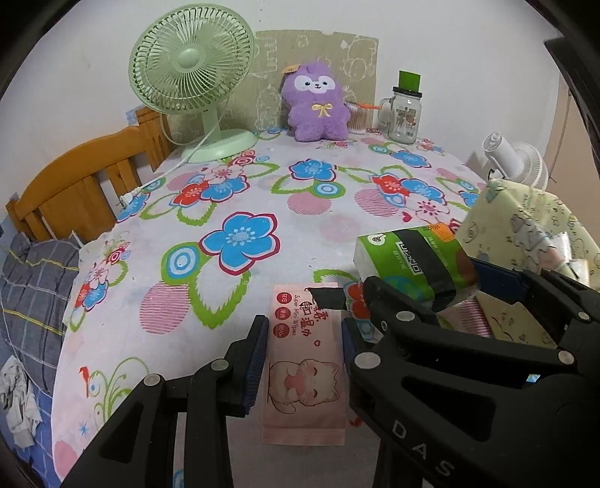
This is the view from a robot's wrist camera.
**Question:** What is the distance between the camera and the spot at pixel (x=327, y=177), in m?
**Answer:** 0.325

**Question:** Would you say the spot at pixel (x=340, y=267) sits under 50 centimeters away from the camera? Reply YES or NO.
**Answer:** YES

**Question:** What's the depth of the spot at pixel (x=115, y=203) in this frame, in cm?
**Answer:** 55.0

